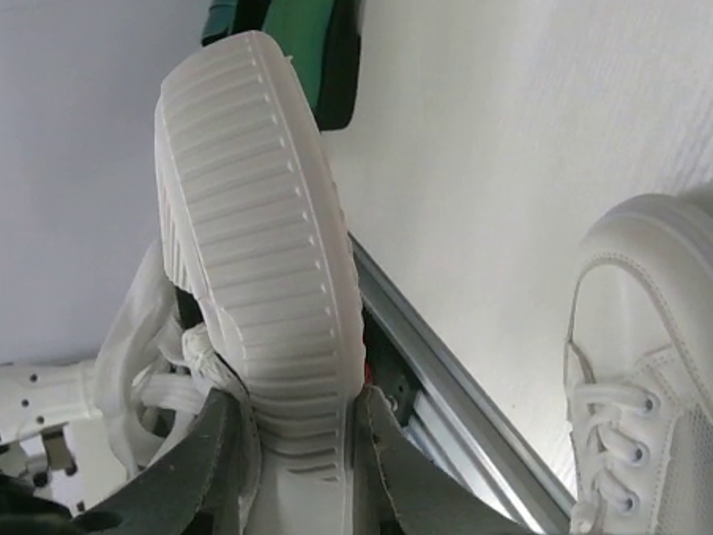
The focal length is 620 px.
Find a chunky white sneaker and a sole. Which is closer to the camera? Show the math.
Chunky white sneaker: at (677, 363), depth ≈ 23.0 cm
Sole: at (253, 229), depth ≈ 12.4 cm
Depths: 12.4 < 23.0
Closer to the camera: sole
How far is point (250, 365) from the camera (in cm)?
13.0
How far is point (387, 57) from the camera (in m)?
0.466
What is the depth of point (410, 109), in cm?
45.0
